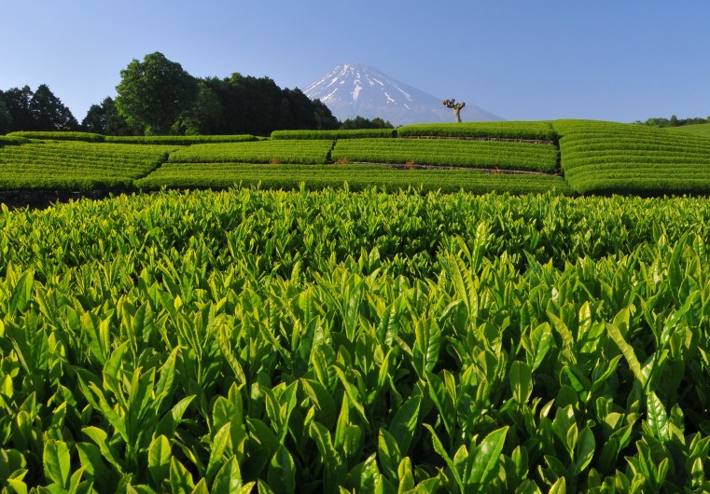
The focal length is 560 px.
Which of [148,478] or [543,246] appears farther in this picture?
[543,246]

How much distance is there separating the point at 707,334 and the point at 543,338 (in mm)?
737

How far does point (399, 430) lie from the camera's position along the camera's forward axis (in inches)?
60.5

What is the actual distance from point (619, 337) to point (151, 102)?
55.4 m

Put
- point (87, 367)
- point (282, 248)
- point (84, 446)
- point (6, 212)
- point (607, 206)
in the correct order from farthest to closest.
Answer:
point (607, 206) > point (6, 212) > point (282, 248) > point (87, 367) > point (84, 446)

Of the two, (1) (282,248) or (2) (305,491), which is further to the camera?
(1) (282,248)

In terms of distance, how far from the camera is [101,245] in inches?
201

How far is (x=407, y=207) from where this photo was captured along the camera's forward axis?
6.75 metres

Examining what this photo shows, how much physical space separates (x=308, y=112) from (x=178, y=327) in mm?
67144

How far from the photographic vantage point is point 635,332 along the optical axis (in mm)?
2162

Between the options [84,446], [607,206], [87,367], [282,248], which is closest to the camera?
[84,446]

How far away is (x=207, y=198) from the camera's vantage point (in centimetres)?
763

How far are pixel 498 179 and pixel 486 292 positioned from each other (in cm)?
2061

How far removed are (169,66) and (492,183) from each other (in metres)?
41.0

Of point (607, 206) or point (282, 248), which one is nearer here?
point (282, 248)

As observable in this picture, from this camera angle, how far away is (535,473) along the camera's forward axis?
160cm

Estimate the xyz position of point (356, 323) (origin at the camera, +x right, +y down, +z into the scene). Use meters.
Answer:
(0.01, 0.30, 2.18)

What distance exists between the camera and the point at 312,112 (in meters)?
67.4

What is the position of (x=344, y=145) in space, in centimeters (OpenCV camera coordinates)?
(-56, -553, 3032)

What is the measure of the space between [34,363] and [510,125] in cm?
3458

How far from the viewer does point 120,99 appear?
170ft

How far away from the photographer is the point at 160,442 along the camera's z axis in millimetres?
1369

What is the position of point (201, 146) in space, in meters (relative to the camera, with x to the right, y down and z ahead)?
(-8.71, -5.68, 31.40)
